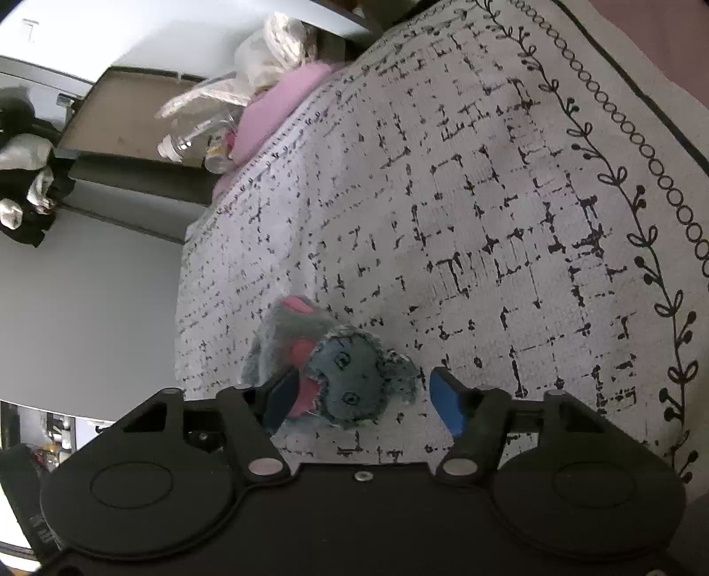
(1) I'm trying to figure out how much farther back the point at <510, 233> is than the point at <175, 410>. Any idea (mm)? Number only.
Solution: 99
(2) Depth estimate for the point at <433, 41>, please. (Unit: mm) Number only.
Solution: 239
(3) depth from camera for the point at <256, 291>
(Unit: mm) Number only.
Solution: 367
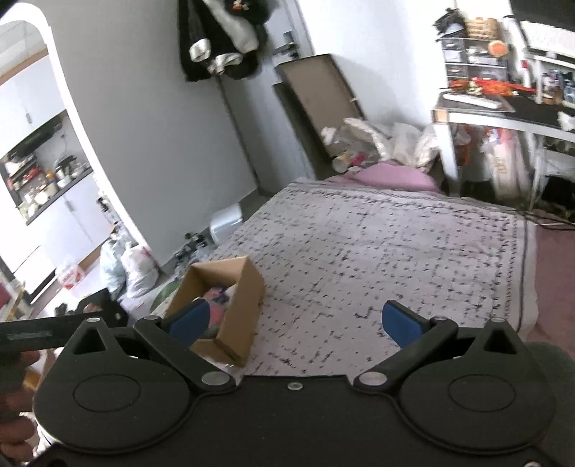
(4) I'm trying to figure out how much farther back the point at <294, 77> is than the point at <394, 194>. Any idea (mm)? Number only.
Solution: 185
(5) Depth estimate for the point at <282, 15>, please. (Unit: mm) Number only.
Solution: 962
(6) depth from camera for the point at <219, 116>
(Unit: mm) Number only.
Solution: 1599
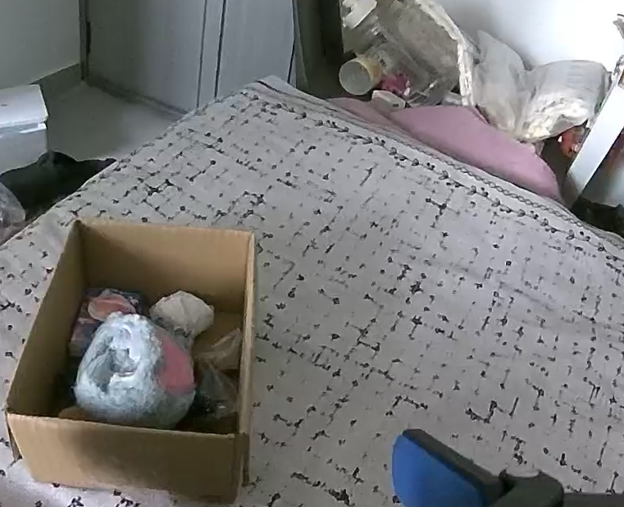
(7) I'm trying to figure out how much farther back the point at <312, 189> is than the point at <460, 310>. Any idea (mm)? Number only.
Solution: 106
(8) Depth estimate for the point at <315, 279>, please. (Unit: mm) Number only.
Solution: 607
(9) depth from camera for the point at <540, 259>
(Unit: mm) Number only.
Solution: 687
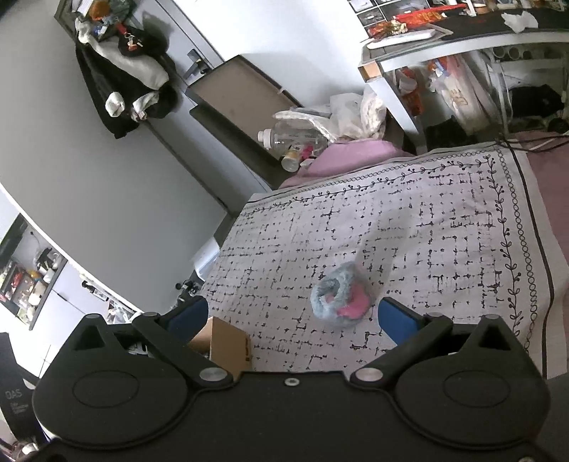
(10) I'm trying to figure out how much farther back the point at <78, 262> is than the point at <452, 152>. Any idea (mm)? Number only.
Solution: 614
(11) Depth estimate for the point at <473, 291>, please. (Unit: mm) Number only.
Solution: 284
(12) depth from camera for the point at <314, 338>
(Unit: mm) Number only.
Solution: 393
